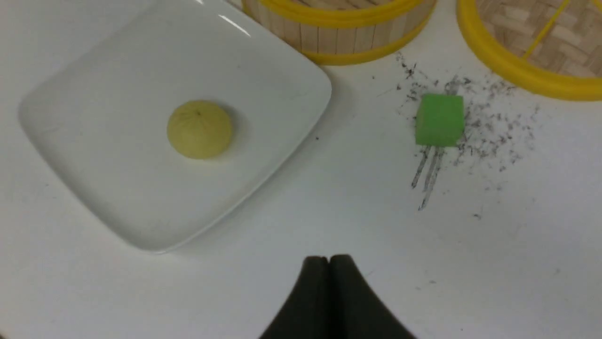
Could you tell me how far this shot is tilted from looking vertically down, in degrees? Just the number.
28
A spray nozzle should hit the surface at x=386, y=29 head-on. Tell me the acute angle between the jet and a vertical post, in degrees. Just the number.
87
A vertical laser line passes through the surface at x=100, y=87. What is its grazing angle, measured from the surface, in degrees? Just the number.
88
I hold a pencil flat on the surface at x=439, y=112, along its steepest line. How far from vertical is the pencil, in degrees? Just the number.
85
